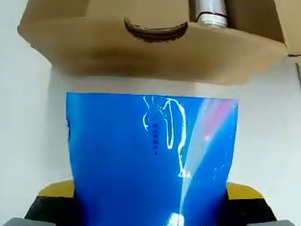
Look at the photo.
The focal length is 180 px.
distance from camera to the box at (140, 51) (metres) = 0.10
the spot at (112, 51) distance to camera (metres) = 0.10
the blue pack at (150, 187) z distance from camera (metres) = 0.08
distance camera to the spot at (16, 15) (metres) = 0.16
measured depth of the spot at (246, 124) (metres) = 0.16
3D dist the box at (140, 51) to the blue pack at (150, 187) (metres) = 0.07
